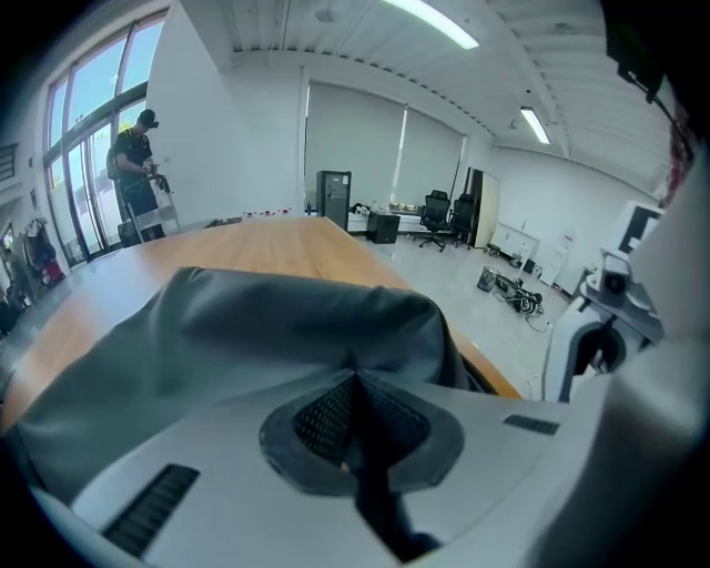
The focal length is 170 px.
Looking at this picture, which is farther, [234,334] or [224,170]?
[224,170]

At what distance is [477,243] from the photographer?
3344mm

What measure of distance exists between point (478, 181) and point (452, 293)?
3.170 m

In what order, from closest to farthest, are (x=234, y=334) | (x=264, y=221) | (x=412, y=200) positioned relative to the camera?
(x=234, y=334)
(x=264, y=221)
(x=412, y=200)

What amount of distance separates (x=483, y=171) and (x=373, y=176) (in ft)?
8.454

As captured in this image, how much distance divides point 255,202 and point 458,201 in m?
4.023

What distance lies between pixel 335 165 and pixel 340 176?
2.489ft

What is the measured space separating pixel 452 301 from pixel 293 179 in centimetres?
269.4

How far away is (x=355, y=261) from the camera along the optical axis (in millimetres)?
352

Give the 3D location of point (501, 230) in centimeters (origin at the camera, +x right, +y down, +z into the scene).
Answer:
(353.0, -134.9, 310.9)

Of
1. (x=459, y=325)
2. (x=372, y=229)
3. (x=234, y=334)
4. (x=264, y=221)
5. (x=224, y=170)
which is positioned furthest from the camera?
(x=372, y=229)

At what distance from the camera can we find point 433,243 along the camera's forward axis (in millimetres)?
3099

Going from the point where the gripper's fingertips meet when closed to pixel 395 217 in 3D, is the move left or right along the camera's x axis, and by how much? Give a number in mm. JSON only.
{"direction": "right", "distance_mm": 686}

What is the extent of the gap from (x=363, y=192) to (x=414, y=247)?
4.509 ft

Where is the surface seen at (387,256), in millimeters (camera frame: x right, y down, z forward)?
(494, -436, 2391)

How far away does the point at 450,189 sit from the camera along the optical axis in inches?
135.44

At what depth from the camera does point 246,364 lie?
110 millimetres

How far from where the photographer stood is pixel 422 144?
2.614m

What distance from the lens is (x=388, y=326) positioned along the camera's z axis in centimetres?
12.2

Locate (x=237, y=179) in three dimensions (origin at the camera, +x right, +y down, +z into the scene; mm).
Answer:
(-1634, -1521, 1843)

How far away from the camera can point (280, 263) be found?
0.318 metres

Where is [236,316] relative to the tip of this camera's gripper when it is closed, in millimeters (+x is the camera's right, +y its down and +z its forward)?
(-106, -28, 12)

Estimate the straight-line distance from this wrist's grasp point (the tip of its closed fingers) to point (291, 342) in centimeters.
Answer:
5.8

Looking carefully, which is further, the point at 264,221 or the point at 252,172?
the point at 252,172

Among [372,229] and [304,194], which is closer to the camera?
[304,194]

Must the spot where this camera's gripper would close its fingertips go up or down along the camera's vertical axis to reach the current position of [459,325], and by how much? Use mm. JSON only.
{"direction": "down", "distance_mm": 312}

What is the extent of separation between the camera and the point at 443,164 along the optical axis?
3.005 m
